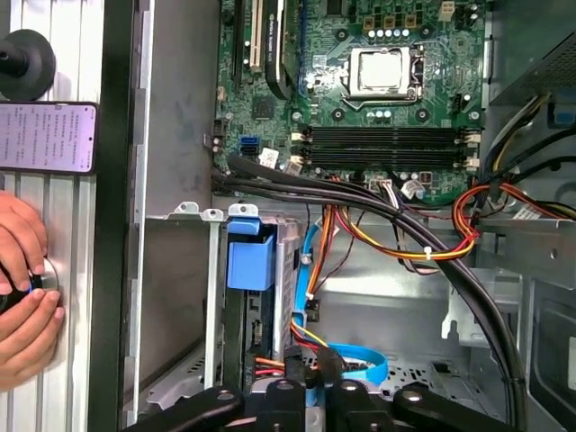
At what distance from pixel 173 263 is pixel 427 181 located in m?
0.228

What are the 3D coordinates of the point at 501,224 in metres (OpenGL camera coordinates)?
(0.151, -0.003, -0.250)

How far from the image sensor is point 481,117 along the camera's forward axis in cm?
30.9

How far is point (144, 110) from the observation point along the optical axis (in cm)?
20.1

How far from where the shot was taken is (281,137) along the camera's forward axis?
1.119 ft

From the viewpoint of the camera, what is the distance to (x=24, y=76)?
402 mm

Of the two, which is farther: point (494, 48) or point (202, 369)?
point (494, 48)

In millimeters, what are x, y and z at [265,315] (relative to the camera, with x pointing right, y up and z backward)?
(-13, -56, -210)

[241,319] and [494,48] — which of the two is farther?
[494,48]

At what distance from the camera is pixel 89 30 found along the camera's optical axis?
1.302 ft

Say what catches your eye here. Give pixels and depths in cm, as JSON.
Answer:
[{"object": "disk", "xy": [249, 261], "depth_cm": 20.0}, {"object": "phone", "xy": [45, 137], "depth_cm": 39.4}]

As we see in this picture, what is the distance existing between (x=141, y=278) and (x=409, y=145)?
244mm

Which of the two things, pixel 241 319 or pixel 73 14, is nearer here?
pixel 241 319

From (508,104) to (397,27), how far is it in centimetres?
12.1

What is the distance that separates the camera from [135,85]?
0.199 metres

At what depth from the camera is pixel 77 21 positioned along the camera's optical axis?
0.400 metres

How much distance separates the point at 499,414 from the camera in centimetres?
25.2

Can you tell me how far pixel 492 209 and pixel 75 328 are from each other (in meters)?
0.450
